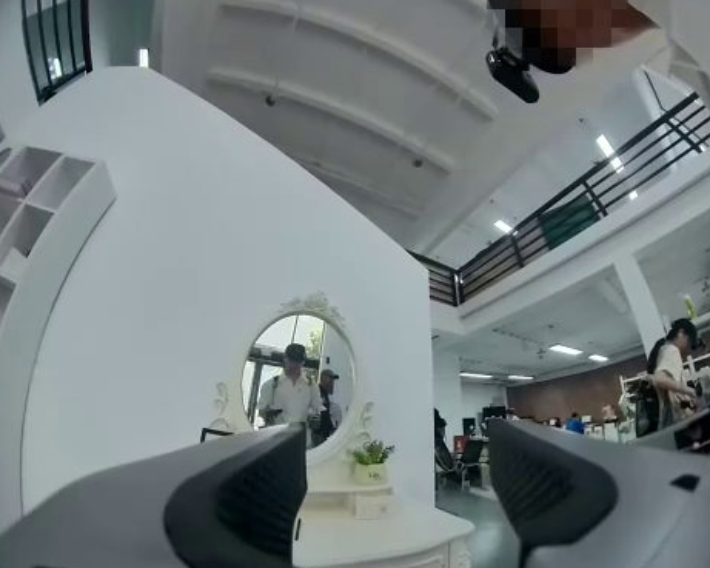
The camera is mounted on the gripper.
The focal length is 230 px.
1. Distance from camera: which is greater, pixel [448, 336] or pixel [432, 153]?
Pixel [432, 153]
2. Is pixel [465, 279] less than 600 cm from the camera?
Yes
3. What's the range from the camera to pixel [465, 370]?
485 cm
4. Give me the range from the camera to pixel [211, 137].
138 cm
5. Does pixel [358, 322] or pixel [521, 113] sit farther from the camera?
Pixel [521, 113]
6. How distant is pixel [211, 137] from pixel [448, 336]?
369 cm
